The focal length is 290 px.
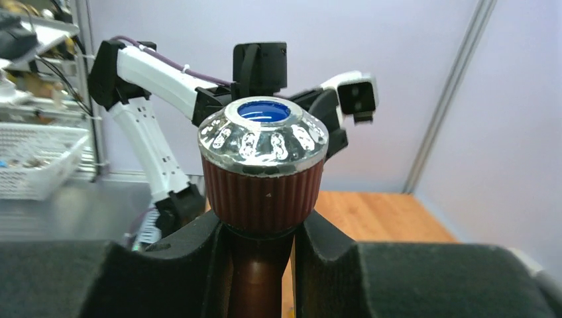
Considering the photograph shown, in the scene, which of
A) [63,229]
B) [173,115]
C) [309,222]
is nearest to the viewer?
[309,222]

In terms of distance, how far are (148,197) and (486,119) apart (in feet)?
3.099

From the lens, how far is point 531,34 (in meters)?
0.676

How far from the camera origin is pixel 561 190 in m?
0.598

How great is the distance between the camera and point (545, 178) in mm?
625

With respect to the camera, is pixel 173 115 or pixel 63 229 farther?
pixel 173 115

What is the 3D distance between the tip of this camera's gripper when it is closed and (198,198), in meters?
0.451

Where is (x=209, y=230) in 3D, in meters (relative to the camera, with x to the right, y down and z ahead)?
(-0.021, 0.023, 0.088)

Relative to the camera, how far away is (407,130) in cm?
94.0

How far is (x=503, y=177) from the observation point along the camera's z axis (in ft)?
2.349

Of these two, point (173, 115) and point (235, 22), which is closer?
point (235, 22)

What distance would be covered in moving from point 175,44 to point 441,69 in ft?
2.534

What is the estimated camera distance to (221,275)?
86 mm

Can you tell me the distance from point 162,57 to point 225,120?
45.1 centimetres

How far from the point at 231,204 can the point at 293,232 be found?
2.7 centimetres

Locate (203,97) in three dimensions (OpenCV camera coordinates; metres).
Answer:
(-0.107, -0.085, 0.405)

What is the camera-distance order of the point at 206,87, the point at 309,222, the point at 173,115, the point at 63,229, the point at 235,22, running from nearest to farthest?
the point at 309,222 → the point at 206,87 → the point at 63,229 → the point at 235,22 → the point at 173,115

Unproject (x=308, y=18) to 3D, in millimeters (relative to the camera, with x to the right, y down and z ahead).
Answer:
(79, -363, 740)

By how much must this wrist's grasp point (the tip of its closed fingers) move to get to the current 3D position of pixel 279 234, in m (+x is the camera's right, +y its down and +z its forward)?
(0.006, 0.005, -0.059)

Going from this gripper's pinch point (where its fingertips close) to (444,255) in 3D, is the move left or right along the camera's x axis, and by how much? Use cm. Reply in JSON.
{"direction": "right", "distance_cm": 2.6}

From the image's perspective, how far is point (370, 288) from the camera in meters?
0.032

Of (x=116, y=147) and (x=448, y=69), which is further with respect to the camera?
(x=448, y=69)

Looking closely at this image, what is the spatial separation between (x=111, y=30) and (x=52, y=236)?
0.487 meters

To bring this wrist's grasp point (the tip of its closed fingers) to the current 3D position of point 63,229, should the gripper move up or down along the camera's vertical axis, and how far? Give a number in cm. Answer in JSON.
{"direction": "down", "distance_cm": 13.9}

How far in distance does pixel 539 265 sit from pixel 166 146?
2.753ft

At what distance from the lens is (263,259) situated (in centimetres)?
9.5

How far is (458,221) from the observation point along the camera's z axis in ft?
2.733
